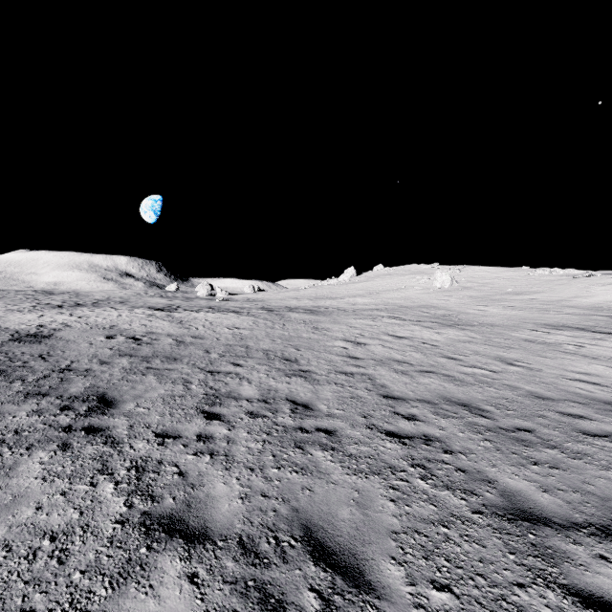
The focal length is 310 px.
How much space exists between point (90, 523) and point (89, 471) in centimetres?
109

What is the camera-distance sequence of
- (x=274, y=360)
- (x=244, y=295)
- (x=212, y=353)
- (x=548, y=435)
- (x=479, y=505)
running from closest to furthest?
1. (x=479, y=505)
2. (x=548, y=435)
3. (x=274, y=360)
4. (x=212, y=353)
5. (x=244, y=295)

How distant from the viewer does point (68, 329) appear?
1569cm

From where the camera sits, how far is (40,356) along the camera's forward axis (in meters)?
10.2

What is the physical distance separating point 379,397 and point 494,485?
139 inches

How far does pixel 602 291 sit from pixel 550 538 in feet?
122

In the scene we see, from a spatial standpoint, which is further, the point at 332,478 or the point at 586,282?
the point at 586,282

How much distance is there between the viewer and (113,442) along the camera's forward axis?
16.2ft

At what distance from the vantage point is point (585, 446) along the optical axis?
5660 millimetres

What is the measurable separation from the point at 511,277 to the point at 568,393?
42410 millimetres

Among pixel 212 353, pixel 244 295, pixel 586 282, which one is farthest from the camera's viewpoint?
pixel 244 295

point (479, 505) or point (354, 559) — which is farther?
point (479, 505)

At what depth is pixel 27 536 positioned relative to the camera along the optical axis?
3.04 meters

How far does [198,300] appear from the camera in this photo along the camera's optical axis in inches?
1889

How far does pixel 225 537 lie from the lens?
3.16 metres

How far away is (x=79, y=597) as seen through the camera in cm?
249

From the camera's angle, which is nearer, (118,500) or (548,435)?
(118,500)

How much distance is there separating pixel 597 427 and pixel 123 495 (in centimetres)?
888

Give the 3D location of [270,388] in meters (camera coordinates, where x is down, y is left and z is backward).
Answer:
(2.17, 0.94, -8.02)

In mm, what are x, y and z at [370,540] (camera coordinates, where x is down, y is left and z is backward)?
(2477, -681, -3229)

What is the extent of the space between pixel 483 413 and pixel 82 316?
2430 centimetres

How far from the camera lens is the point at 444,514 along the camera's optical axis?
3680 mm

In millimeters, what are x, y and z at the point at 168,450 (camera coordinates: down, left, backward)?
(2260, 2141, -4773)
